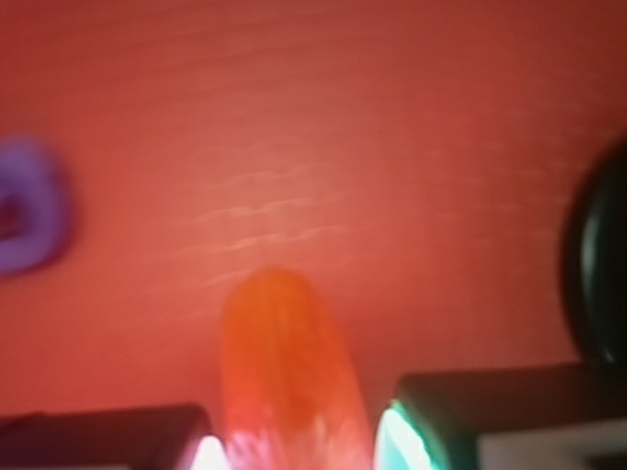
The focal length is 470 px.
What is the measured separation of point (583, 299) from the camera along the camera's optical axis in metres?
0.119

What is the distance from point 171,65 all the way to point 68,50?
31 millimetres

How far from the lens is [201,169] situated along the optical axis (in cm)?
12.9

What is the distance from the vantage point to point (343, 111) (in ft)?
0.435

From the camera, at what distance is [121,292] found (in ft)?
0.408

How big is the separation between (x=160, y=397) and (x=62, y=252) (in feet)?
0.157

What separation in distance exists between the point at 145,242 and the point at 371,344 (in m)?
0.067

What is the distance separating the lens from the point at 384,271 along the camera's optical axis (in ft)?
0.416

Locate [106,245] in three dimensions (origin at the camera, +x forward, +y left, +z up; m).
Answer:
(0.126, 0.056, -0.003)

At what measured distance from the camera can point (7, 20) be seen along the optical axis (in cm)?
13.3

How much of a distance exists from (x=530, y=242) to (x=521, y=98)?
0.136 ft

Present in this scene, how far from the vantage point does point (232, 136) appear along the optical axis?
131mm

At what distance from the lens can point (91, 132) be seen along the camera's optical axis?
0.426 ft

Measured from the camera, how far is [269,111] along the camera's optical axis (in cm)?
13.2

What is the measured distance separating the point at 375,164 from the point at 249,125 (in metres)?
0.036

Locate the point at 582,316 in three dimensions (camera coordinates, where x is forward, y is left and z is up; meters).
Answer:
(0.119, -0.071, -0.021)

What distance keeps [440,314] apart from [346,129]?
57mm

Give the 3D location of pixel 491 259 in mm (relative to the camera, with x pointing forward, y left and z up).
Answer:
(128, -49, -7)
